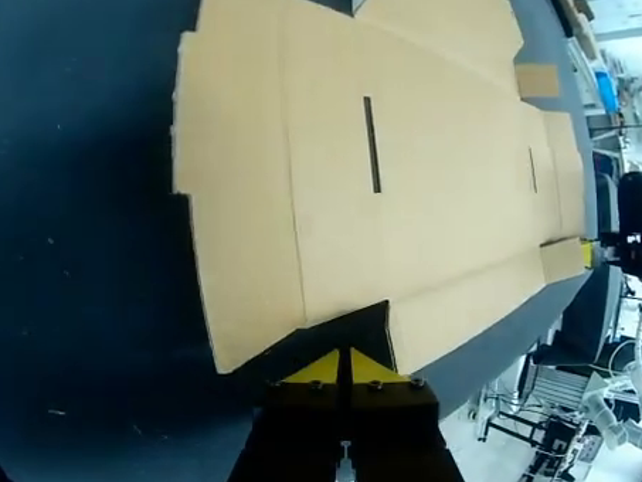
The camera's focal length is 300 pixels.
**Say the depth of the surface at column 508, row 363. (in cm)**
20.5 centimeters.

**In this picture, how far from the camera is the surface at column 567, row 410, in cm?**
108.5 centimeters.

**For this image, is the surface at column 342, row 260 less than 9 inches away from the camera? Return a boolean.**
True

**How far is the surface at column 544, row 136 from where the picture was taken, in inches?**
9.4 inches.

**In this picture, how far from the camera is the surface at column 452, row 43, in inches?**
6.2 inches.

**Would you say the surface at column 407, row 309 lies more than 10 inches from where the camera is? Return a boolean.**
False

